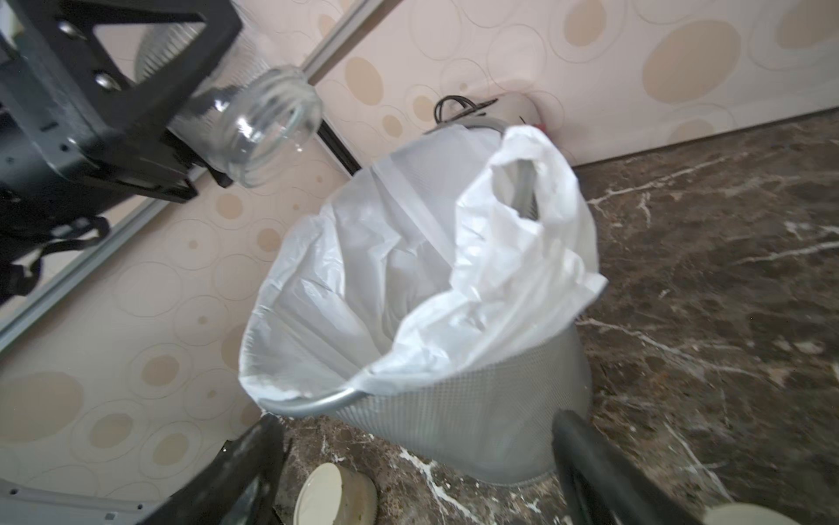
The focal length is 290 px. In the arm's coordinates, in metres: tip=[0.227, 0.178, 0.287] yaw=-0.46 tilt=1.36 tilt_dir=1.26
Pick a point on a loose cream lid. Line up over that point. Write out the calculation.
Loose cream lid: pixel (335, 497)
Where the gripper would land: below the picture
Gap right in the picture ~ -0.265 m
Gap up in the picture ~ 0.050 m
Picture right, in the arm's axes = (cos(yaw), sin(yaw)) = (cos(-0.46), sin(-0.46)) = (0.896, -0.444)
Picture up, in the arm's axes = (-sin(yaw), cos(yaw)) = (0.444, 0.896)
Move = gap right * picture right + gap up * picture up = -0.265 * (0.896, -0.444) + 0.050 * (0.444, 0.896) = (-0.215, 0.162) m
Goal = tip + move = (0.227, 0.178) + (-0.215, 0.162) = (0.012, 0.340) m
Distance to move = sqrt((-0.215)**2 + 0.162**2) = 0.269 m
Already lined up (within 0.02 m)? 0.269 >= 0.02, so no
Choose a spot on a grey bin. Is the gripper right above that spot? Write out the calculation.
Grey bin: pixel (453, 423)
Where the gripper would land: below the picture
Gap right in the picture ~ -0.048 m
Gap up in the picture ~ 0.049 m
Picture right, in the arm's axes = (cos(yaw), sin(yaw)) = (cos(-0.46), sin(-0.46)) = (0.896, -0.444)
Picture up, in the arm's axes = (-sin(yaw), cos(yaw)) = (0.444, 0.896)
Move = gap right * picture right + gap up * picture up = -0.048 * (0.896, -0.444) + 0.049 * (0.444, 0.896) = (-0.021, 0.065) m
Goal = tip + move = (0.227, 0.178) + (-0.021, 0.065) = (0.206, 0.243) m
Distance to move = sqrt((-0.021)**2 + 0.065**2) = 0.068 m
Lined up (within 0.02 m)? 0.068 >= 0.02, so no
